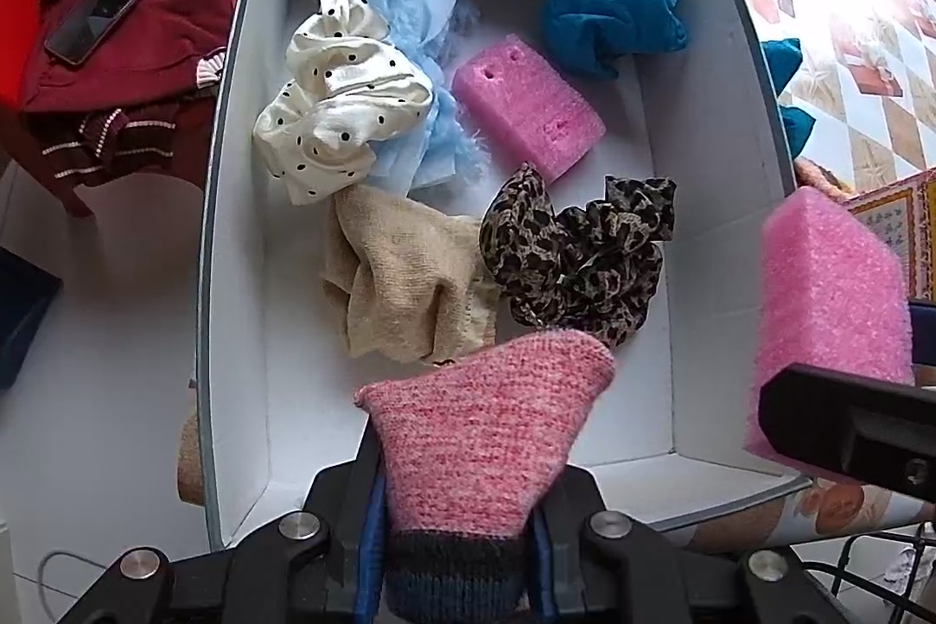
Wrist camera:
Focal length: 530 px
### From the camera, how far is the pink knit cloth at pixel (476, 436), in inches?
Around 3.4 in.

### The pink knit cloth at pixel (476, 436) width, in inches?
Around 1.5 in.

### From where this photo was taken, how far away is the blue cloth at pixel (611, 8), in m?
Around 0.216 m.

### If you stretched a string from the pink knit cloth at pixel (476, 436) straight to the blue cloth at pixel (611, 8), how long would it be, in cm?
Around 21.6 cm.

